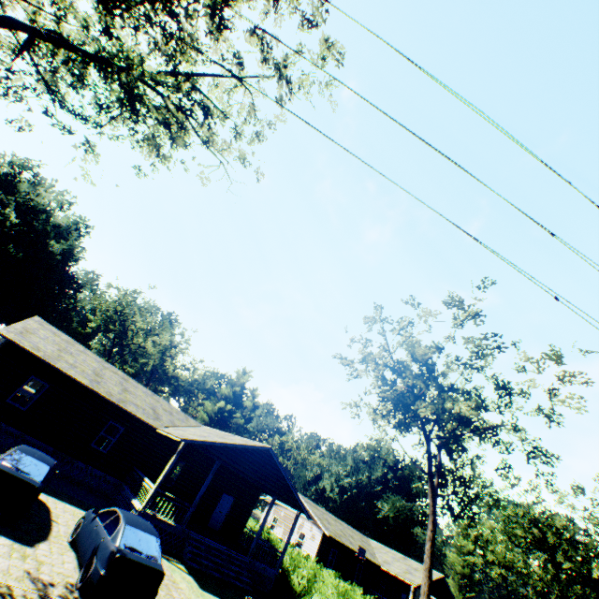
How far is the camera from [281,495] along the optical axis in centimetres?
2000

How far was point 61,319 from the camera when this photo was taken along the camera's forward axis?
213 ft

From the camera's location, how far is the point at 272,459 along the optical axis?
2011 centimetres

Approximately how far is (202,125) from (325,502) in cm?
6543

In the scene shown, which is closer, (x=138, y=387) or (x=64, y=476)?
(x=64, y=476)

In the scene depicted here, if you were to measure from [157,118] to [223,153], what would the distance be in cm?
397

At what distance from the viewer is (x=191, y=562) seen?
51.4 ft

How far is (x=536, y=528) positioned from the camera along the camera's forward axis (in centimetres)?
3809

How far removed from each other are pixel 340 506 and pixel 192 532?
1767 inches

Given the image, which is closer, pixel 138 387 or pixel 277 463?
pixel 277 463

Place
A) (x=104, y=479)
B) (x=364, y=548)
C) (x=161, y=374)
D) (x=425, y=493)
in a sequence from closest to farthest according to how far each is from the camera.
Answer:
(x=104, y=479) → (x=364, y=548) → (x=425, y=493) → (x=161, y=374)

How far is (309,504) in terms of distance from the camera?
3544 cm

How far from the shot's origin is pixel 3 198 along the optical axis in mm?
54781

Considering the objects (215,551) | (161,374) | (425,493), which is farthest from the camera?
(161,374)

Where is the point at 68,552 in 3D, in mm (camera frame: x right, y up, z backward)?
(-7372, -8090, -9570)

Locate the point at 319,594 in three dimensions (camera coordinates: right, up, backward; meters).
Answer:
(1.36, -19.98, -20.27)

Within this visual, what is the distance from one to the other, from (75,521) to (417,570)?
39123mm

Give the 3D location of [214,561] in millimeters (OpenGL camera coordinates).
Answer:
(-4719, -14575, -16688)

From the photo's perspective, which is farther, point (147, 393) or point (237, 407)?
point (237, 407)

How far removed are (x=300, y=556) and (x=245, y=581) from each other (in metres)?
8.21

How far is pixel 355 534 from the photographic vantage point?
38.4m

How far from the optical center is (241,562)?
1761 cm

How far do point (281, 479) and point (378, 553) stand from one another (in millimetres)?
28725
